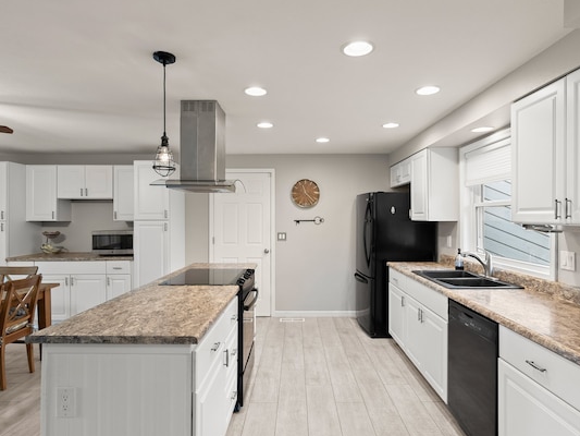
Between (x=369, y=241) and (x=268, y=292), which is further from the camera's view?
(x=268, y=292)

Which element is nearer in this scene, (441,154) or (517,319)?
(517,319)

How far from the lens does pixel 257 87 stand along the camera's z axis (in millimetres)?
2643

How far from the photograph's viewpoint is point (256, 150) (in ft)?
16.7

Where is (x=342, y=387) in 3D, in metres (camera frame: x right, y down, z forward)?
(0.43, 1.39, 3.01)

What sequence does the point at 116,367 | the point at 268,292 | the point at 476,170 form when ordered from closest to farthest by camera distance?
the point at 116,367
the point at 476,170
the point at 268,292

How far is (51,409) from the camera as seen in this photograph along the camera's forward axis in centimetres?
151

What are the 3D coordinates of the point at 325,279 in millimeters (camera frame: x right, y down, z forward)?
(518, 884, 5273)

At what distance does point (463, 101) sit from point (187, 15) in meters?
2.20

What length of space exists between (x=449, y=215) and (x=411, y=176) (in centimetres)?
68

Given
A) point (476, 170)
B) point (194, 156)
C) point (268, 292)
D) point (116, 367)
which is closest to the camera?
point (116, 367)

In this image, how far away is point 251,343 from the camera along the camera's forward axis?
3.16 meters

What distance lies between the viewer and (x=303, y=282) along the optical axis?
529 cm

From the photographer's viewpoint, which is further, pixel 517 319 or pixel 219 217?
pixel 219 217

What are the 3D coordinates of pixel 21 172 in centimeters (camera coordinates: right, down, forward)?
(-362, -61, 502)

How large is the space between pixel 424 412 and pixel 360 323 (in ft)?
7.08

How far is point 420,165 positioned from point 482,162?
2.34ft

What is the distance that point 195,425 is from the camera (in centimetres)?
153

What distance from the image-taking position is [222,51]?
208 cm

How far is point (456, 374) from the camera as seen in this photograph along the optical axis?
2.35 m

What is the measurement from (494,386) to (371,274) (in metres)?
2.51

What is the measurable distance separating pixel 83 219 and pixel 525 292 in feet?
17.9

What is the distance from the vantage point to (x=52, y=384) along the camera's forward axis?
59.7 inches
